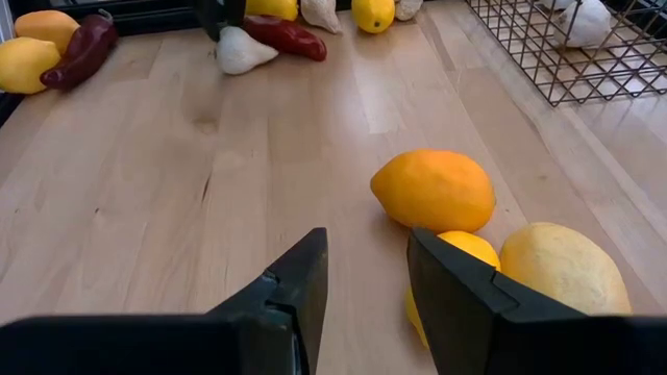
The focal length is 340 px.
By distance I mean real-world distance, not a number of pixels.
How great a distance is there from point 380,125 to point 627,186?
19.7 cm

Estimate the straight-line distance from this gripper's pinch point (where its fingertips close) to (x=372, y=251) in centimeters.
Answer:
12.8

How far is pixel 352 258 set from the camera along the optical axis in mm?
231

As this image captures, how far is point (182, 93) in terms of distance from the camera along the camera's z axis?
1.195 ft

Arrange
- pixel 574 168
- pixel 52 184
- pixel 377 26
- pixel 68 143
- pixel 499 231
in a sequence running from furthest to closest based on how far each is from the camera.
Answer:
pixel 377 26
pixel 68 143
pixel 52 184
pixel 574 168
pixel 499 231

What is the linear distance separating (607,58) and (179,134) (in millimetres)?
442

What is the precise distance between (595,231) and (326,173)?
0.198 m

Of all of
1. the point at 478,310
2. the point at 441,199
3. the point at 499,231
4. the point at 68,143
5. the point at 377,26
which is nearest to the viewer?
the point at 478,310

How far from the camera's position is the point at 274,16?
0.415 m

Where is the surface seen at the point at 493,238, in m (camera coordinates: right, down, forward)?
(0.112, 0.036, 0.234)

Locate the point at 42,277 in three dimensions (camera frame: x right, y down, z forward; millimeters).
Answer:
(-204, 64, 235)

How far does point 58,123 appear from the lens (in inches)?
13.53

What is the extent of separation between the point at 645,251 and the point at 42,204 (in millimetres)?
451

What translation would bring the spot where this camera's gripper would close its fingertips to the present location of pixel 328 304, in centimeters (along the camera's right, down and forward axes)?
(-1.3, 5.6, 10.3)

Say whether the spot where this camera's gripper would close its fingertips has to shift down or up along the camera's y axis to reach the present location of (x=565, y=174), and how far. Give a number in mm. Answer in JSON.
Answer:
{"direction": "up", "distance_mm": 28}

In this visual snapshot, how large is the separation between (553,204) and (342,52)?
0.272 m

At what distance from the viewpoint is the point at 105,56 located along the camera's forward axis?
40.9 centimetres

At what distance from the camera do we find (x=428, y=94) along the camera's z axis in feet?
1.104

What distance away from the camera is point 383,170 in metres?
0.228

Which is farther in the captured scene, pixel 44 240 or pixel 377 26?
pixel 377 26

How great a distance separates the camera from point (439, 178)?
206 mm

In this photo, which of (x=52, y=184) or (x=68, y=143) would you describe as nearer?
(x=52, y=184)

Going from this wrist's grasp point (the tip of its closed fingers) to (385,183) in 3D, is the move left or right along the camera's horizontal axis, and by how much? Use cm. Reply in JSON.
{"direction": "right", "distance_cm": 2.4}

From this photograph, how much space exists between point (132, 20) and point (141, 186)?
29.0cm

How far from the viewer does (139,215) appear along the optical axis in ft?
0.870

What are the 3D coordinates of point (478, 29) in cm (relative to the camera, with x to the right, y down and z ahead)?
(17.8, -19.1, 40.8)

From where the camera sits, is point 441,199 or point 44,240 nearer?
point 441,199
